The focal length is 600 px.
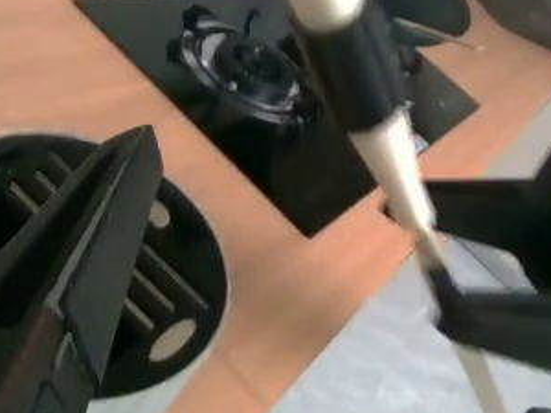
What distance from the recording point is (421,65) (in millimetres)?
1113

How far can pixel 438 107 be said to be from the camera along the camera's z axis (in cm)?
105.5

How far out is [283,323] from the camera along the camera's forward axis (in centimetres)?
56.2

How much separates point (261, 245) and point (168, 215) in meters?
0.31

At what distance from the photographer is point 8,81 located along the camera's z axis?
0.58 m

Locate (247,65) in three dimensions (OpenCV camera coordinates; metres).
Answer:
(-0.035, -0.187, 0.776)

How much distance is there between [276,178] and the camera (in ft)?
2.29

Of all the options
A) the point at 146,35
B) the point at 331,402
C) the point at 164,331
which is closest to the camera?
the point at 164,331

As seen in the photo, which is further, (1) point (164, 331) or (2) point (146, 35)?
(2) point (146, 35)

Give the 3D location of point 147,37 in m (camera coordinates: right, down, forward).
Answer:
(-0.157, -0.213, 0.750)

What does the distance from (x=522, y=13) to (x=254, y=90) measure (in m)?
1.27

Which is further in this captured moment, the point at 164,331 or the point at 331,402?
the point at 331,402

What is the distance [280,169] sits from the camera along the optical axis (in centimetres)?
71.5

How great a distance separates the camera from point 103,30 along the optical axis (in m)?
0.71

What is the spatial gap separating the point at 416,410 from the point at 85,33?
4.646ft

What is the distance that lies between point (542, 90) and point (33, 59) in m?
1.30

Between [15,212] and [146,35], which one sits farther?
[146,35]

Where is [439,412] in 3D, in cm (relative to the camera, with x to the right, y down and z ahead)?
(49.1, 60.6, 174.9)

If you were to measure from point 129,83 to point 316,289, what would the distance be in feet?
1.01

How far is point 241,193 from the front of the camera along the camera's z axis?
0.65 meters

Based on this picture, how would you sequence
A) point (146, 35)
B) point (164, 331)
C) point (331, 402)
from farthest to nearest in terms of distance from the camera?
point (331, 402) > point (146, 35) > point (164, 331)

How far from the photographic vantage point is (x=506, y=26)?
1.70 m

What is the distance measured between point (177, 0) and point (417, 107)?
436mm
